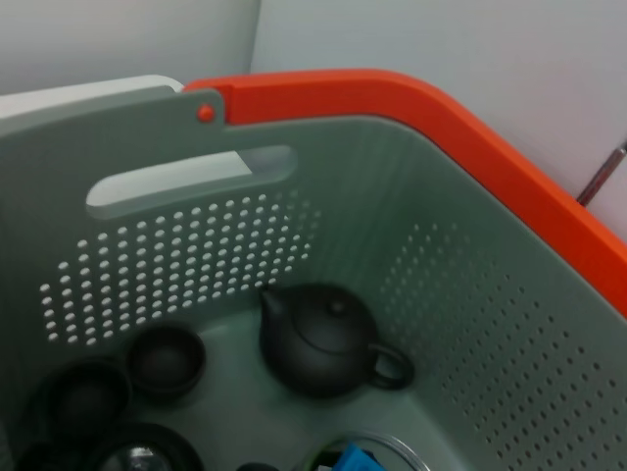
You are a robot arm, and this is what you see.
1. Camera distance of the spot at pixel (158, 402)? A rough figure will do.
Around 37 centimeters.
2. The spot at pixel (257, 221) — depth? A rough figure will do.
It's roughly 36 centimeters from the lens.
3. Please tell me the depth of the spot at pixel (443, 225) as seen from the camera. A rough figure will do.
That's 35 centimeters.
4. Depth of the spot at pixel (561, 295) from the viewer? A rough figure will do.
It's 30 centimeters away.
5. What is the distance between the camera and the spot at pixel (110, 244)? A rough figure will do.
31 centimeters, roughly.
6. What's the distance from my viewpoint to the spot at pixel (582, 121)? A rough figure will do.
The camera is 30 centimeters from the spot at pixel (582, 121).
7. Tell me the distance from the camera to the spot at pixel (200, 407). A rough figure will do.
That's 38 centimeters.
